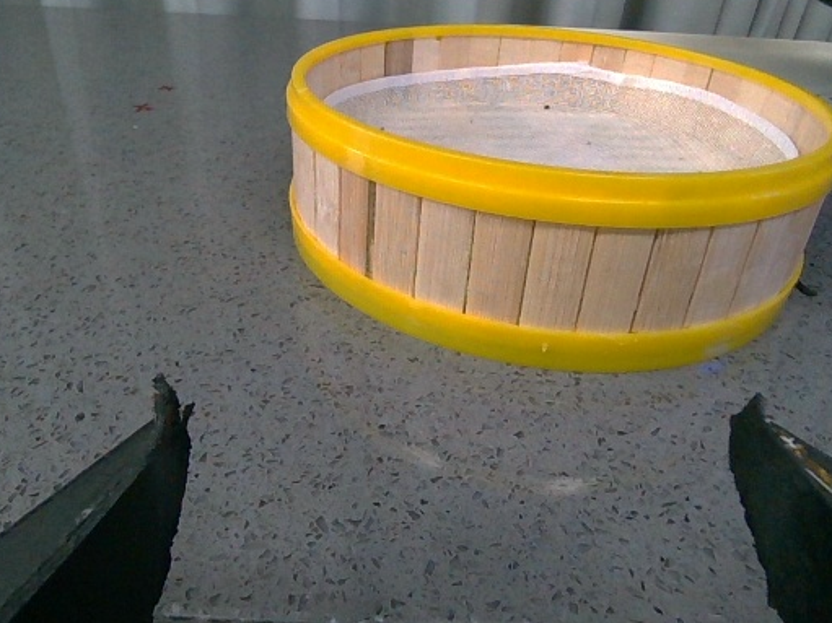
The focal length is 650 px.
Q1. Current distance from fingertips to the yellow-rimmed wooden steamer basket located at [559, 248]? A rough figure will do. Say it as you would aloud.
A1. Ten centimetres

